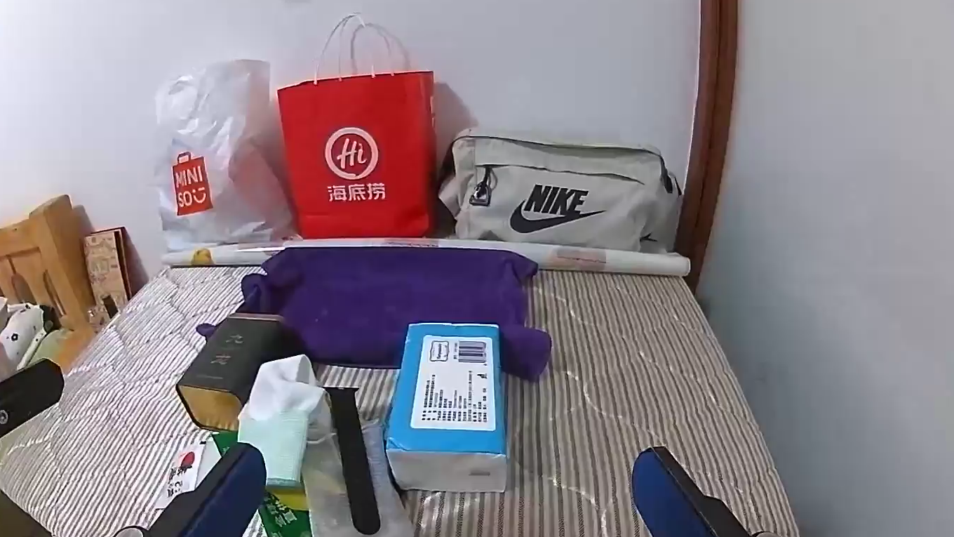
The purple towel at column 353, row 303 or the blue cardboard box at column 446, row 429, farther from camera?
the purple towel
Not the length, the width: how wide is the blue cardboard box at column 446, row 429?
90 mm
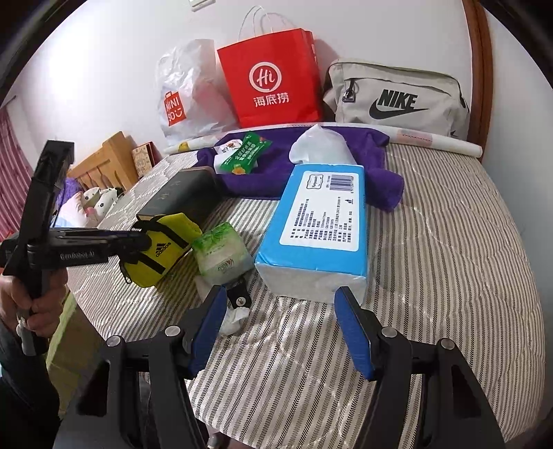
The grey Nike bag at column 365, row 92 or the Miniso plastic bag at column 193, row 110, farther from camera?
the Miniso plastic bag
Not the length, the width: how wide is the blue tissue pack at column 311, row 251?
87 mm
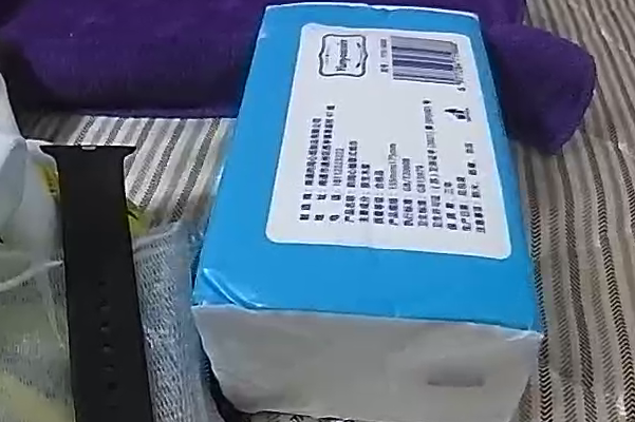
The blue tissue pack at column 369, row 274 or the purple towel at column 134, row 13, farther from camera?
the purple towel
